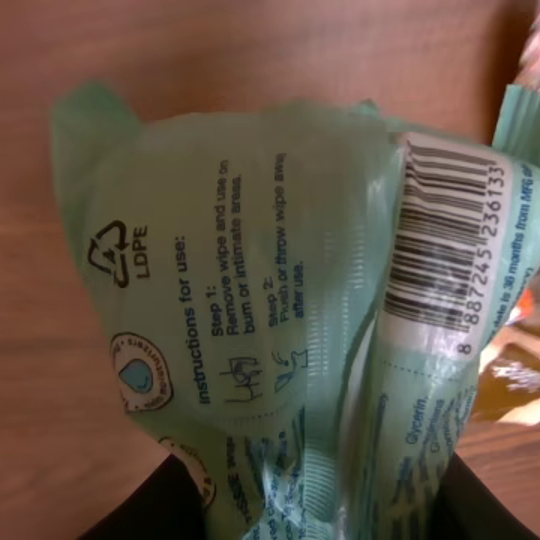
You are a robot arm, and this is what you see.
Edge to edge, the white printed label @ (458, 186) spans 1.4 centimeters.
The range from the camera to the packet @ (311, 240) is 6.2 centimeters.
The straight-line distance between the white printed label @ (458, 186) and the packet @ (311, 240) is 2.0 centimeters.
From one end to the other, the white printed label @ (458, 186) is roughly 2.8 centimeters.
